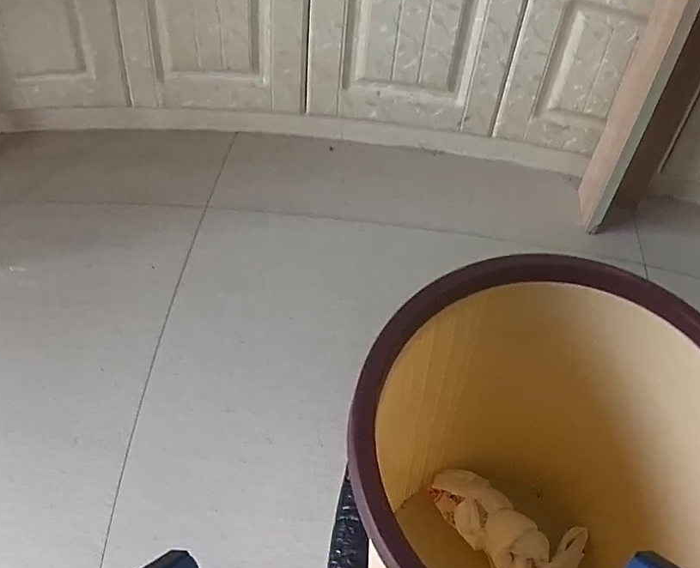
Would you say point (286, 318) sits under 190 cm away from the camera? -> Yes.
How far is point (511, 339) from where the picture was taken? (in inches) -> Its depth is about 16.2 in.
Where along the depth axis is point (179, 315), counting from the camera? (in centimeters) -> Point (179, 315) sits about 96.1 cm away.
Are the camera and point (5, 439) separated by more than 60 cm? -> Yes.
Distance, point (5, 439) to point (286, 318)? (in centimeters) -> Roughly 45.9 cm in a straight line.
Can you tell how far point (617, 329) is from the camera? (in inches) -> The camera is 15.3 in from point (617, 329).
